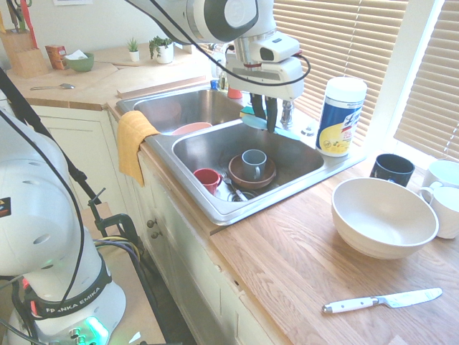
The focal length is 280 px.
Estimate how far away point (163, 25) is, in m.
0.513
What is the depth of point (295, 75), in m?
0.517
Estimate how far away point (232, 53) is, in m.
0.621
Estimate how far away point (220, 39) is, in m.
0.460
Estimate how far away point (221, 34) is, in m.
0.451
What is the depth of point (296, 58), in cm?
51.9
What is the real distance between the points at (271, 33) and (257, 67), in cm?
7.1
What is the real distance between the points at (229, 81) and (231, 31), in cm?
20.6
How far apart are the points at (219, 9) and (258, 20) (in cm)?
10.0
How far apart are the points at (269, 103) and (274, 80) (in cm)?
6.4
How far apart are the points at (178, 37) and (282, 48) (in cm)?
19.3
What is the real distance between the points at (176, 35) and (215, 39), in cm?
9.7
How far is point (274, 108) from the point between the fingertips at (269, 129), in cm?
6.3
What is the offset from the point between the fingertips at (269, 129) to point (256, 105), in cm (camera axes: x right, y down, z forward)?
-3.3, -5.1, -2.9
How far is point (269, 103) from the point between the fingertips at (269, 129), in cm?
7.9
